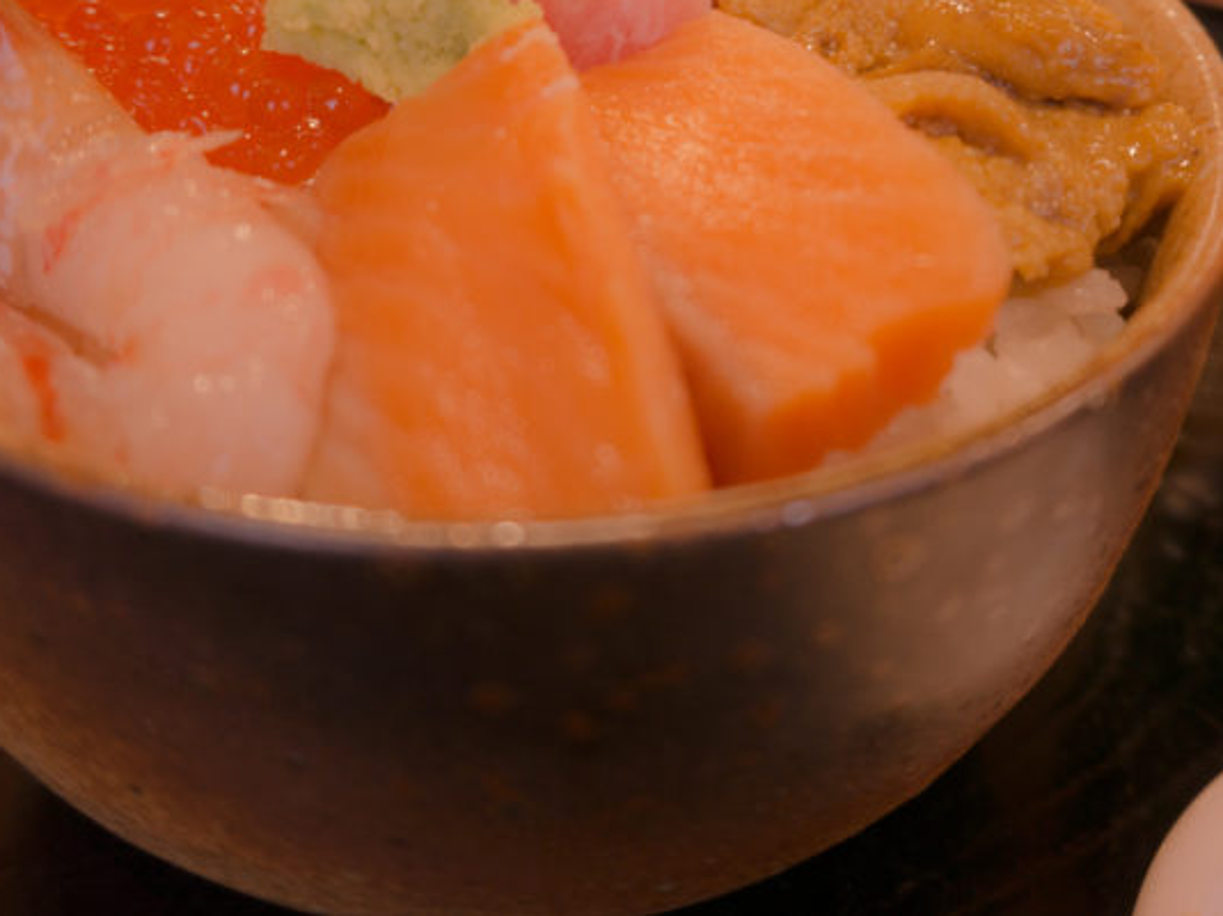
Weighing the salmon slice at [493, 308] against the orange fish roe at [175, 12] for camera distance, the nearer is the salmon slice.
